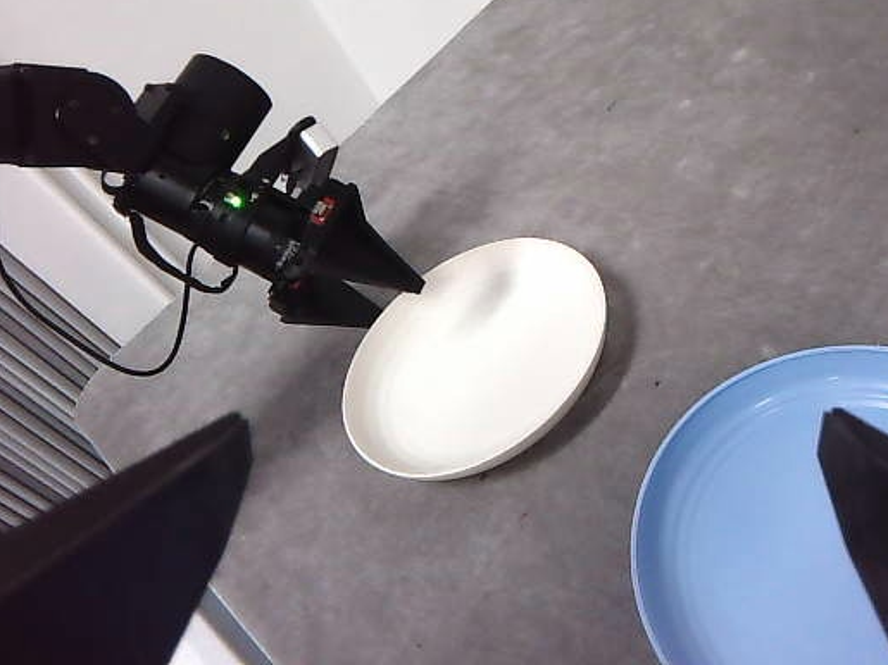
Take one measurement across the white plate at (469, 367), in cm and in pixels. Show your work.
Physical size ≈ 19.6 cm
Edges: (361, 452), (593, 268)
Size in the image = √((593 - 361)² + (452 - 268)²) = 296 px
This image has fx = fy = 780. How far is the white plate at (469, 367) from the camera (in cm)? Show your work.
Distance = focal length · physical size / size in the image = 780 · 19.6 / 296 = 51.6 cm
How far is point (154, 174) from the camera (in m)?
0.47
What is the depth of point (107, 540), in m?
0.09
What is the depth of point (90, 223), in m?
1.24
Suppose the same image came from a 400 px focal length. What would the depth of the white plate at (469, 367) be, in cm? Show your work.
Distance = focal length · physical size / size in the image = 400 · 19.6 / 296 = 26.5 cm
